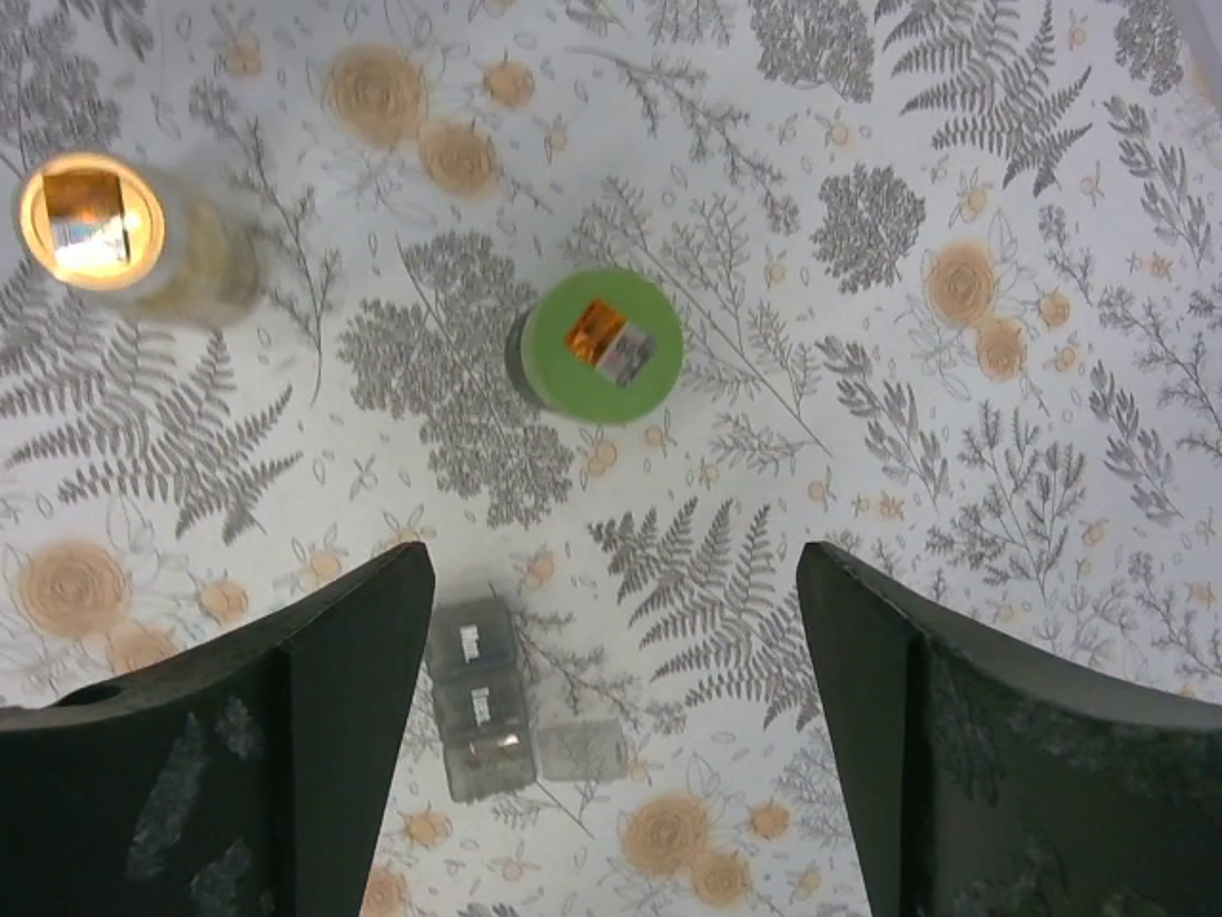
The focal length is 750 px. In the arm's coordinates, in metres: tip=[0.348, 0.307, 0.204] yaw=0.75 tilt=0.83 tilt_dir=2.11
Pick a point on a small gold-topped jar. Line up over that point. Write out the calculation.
Small gold-topped jar: at (134, 237)
Where the gripper would land: (520, 483)
Error right in the image ≈ -0.118 m
Error up in the image ≈ 0.082 m
Image right, in the arm's axes = (cos(yaw), sin(yaw)) = (cos(0.75), sin(0.75)) = (0.732, 0.682)
Image up, in the arm's axes = (-sin(yaw), cos(yaw)) = (-0.682, 0.732)
Move = error right * image right + error up * image up = -0.118 * (0.732, 0.682) + 0.082 * (-0.682, 0.732) = (-0.142, -0.020) m
New position = tip + move = (0.348, 0.307) + (-0.142, -0.020) = (0.206, 0.287) m
Length of the move = sqrt((-0.142)^2 + (-0.020)^2) = 0.143 m
Lined up already (within 0.02 m)? 0.143 >= 0.02, so no
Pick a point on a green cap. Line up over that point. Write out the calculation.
Green cap: at (608, 310)
Where the gripper would land: (520, 483)
Error right in the image ≈ 0.018 m
Error up in the image ≈ 0.062 m
Image right, in the arm's axes = (cos(yaw), sin(yaw)) = (cos(0.75), sin(0.75)) = (0.732, 0.682)
Image up, in the arm's axes = (-sin(yaw), cos(yaw)) = (-0.682, 0.732)
Move = error right * image right + error up * image up = 0.018 * (0.732, 0.682) + 0.062 * (-0.682, 0.732) = (-0.029, 0.058) m
New position = tip + move = (0.348, 0.307) + (-0.029, 0.058) = (0.319, 0.365) m
Length of the move = sqrt((-0.029)^2 + 0.058^2) = 0.065 m
Lined up already (within 0.02 m)? 0.065 >= 0.02, so no
